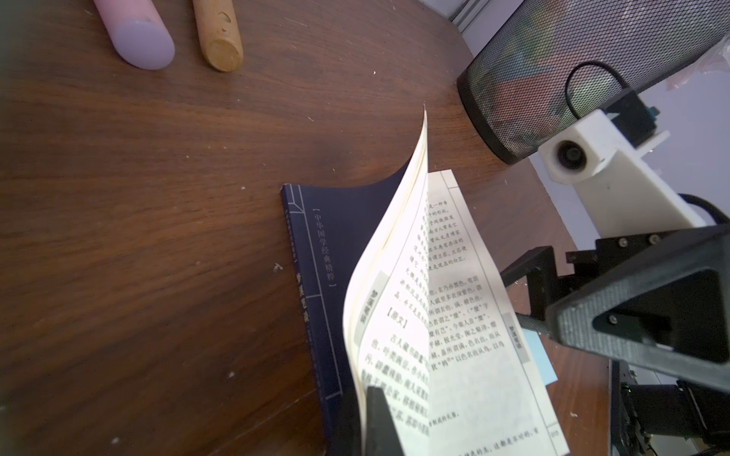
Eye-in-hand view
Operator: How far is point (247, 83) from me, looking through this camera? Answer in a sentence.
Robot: The z-distance from the camera to point (247, 83) is 17.3 centimetres.
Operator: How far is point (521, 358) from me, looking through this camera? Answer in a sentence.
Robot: The z-distance from the camera to point (521, 358) is 17.5 centimetres.
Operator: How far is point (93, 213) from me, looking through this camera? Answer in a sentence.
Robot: The z-distance from the camera to point (93, 213) is 10.5 centimetres.
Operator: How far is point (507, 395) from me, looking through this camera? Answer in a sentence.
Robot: The z-distance from the camera to point (507, 395) is 16.3 centimetres.
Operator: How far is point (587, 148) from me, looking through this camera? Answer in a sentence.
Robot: The z-distance from the camera to point (587, 148) is 16.0 centimetres.
